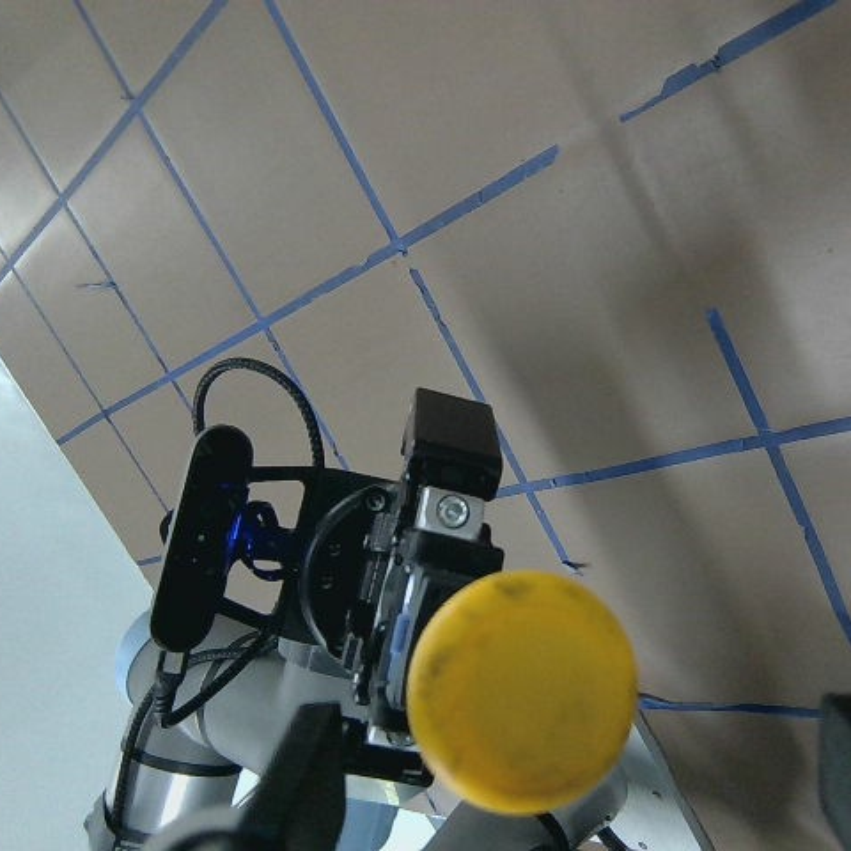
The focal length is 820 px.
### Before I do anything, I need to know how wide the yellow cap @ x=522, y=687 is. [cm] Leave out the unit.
4.5

